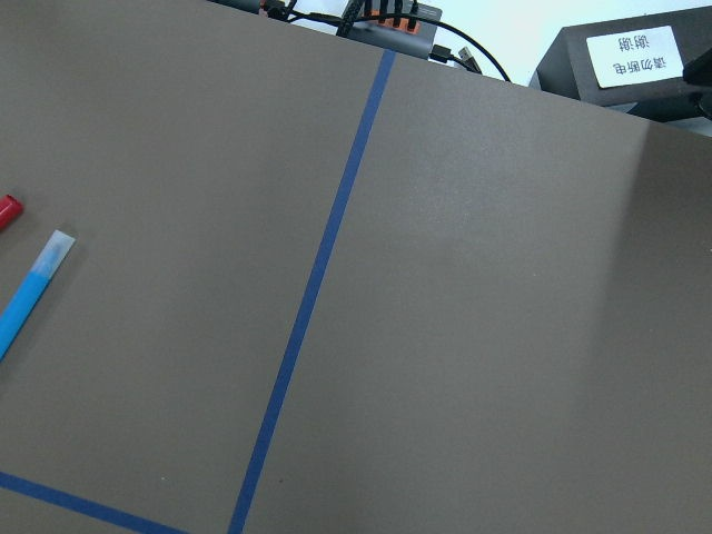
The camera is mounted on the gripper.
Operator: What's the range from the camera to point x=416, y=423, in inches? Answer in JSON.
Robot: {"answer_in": 14.7}
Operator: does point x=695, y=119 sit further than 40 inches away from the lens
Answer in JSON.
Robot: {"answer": false}
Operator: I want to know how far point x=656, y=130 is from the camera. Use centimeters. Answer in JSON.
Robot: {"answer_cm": 40.7}
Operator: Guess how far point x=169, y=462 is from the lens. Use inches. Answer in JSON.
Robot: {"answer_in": 14.6}
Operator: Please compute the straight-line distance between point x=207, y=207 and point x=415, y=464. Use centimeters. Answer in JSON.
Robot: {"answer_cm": 24.8}
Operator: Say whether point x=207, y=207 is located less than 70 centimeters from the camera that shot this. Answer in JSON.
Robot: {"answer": true}
